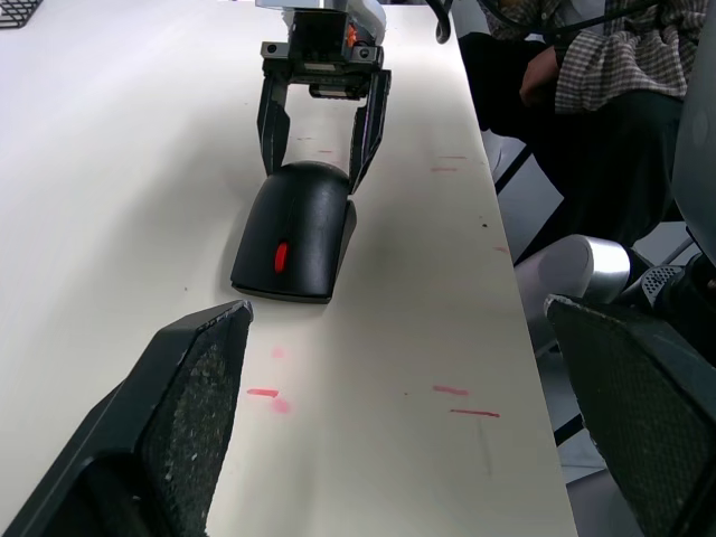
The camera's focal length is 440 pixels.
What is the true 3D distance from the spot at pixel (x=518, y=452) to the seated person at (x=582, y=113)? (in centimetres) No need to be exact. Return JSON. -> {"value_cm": 87}
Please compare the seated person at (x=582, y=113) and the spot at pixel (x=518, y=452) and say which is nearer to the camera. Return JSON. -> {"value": "spot at pixel (x=518, y=452)"}
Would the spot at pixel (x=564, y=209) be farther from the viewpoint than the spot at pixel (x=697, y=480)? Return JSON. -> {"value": true}
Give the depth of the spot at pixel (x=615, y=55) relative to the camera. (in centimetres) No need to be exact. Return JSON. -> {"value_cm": 82}
